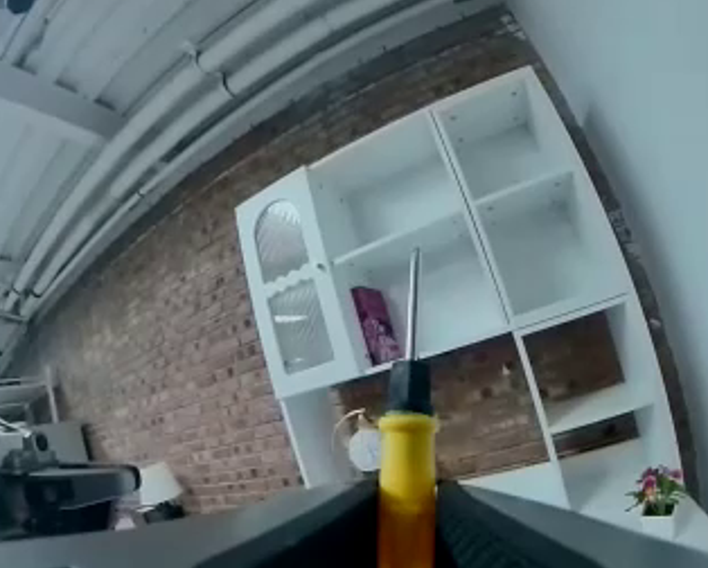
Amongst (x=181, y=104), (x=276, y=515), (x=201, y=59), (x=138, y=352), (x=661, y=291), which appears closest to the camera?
(x=276, y=515)

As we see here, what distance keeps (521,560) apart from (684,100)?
2.625 feet

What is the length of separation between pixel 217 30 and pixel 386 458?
1.786m

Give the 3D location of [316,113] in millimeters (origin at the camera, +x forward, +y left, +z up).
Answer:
(1523, 187, 785)

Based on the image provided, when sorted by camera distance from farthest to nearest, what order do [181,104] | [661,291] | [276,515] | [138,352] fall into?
[138,352]
[181,104]
[661,291]
[276,515]

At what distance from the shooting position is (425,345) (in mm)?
1076

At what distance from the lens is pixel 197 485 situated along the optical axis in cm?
161.4

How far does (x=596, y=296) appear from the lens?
652 mm

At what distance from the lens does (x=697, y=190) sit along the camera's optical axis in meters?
0.471

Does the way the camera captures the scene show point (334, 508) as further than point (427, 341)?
No

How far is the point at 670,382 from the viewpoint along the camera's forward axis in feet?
2.465

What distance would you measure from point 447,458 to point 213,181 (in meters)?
1.730

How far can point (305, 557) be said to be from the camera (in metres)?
0.065

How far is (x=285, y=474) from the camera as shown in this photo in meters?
1.368

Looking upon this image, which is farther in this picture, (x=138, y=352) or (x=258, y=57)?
(x=138, y=352)

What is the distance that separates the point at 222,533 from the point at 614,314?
0.967m

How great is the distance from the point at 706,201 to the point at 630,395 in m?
0.502

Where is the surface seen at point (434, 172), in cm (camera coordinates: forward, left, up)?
(113.6, -26.8, 39.2)

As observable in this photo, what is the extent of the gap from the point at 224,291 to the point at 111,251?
1.251 m

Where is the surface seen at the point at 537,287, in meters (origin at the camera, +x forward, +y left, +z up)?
(0.923, -0.549, -0.002)

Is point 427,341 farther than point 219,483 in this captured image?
No

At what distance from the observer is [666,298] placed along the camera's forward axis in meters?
0.740

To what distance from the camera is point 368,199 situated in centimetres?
124.1
